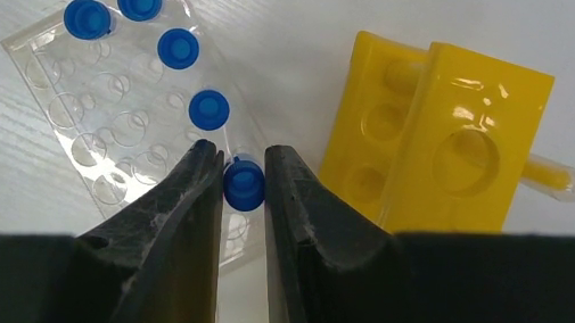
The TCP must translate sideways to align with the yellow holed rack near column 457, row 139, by 6.8 cm right.
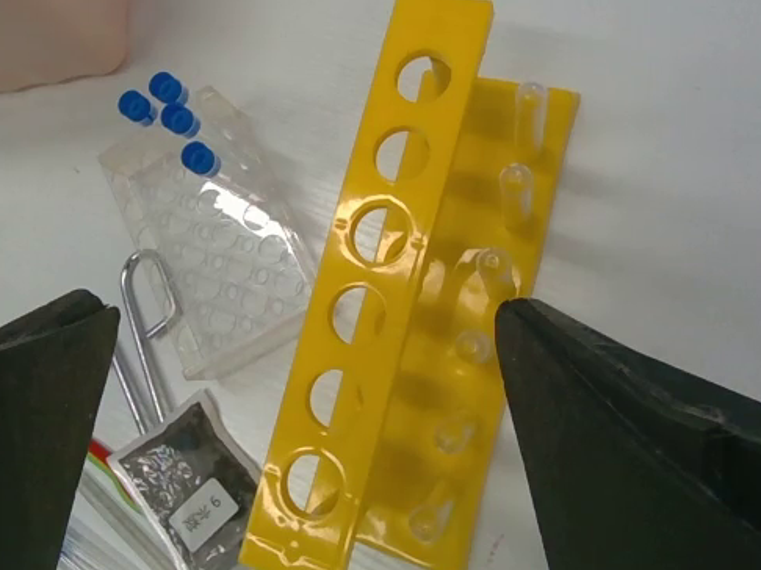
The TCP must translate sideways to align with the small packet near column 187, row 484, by 5.9 cm left.
